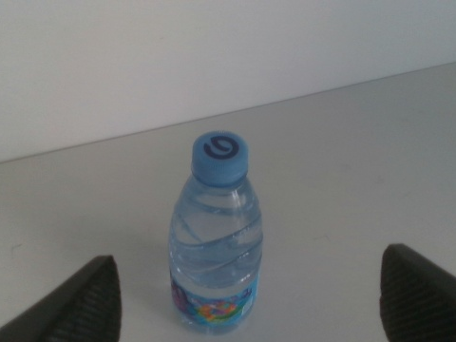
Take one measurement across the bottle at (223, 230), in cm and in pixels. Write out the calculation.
Physical size: about 6.0 cm
Endpoints: (169, 230), (262, 230)
Apparent size = 262 - 169 = 93 px
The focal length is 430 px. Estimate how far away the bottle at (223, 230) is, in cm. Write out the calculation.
Distance from the camera = focal length * physical size / apparent size = 430 * 6.0 / 93 = 27.7 cm
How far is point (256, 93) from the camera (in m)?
0.53
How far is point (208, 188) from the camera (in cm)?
23.9
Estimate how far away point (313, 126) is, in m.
0.54
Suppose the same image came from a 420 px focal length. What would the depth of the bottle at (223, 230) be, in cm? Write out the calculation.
Distance from the camera = focal length * physical size / apparent size = 420 * 6.0 / 93 = 27.1 cm
